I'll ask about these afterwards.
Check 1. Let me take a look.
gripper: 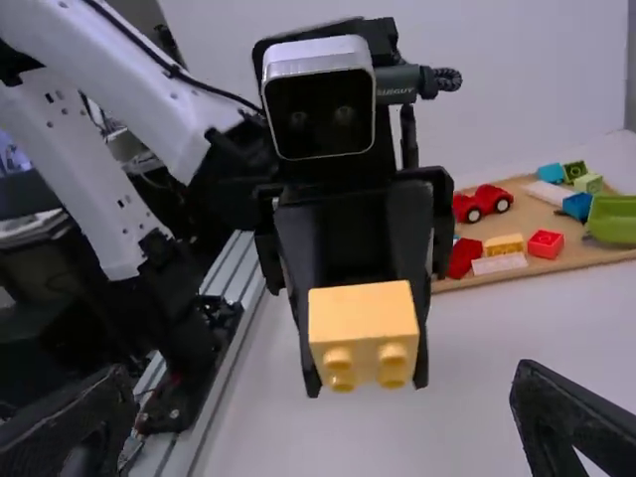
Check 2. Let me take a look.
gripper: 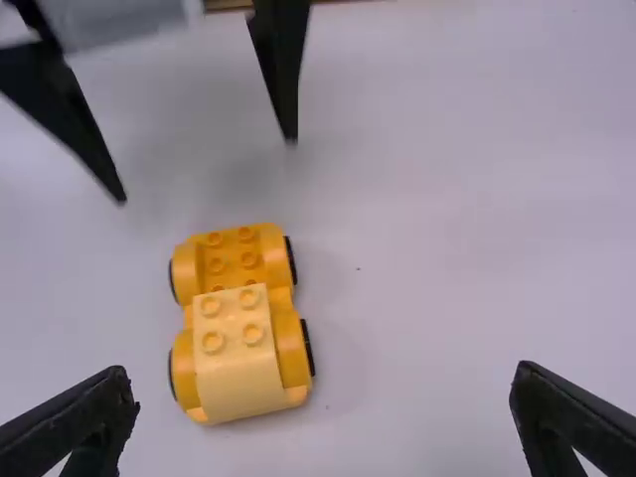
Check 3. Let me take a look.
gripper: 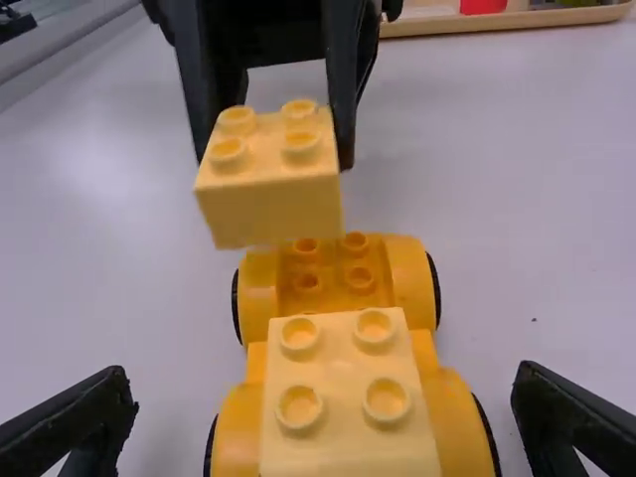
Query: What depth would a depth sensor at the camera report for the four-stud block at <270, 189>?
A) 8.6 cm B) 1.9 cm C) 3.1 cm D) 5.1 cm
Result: A
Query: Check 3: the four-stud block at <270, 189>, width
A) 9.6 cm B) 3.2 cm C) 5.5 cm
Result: B
